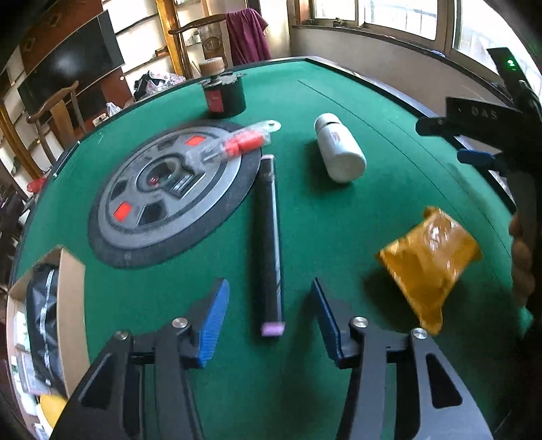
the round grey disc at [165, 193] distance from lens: 0.188 m.
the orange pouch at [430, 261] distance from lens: 0.100 m.
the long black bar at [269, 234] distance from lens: 0.140 m.
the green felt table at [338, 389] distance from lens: 0.089 m.
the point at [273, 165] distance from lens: 0.184 m.
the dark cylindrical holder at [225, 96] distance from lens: 0.239 m.
